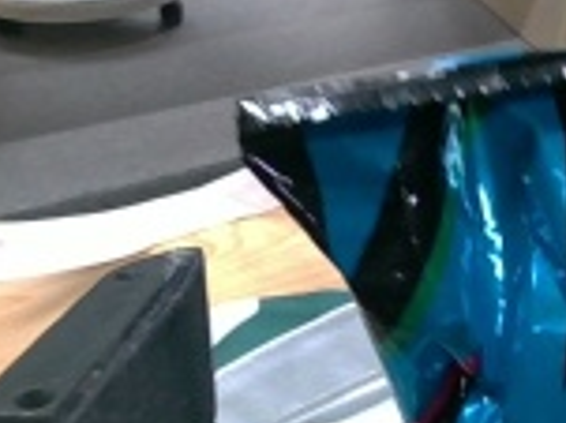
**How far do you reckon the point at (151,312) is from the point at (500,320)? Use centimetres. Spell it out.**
four centimetres

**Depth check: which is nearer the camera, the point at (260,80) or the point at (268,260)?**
the point at (268,260)

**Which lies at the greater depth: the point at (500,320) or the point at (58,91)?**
the point at (58,91)

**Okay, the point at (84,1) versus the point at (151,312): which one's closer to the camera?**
the point at (151,312)

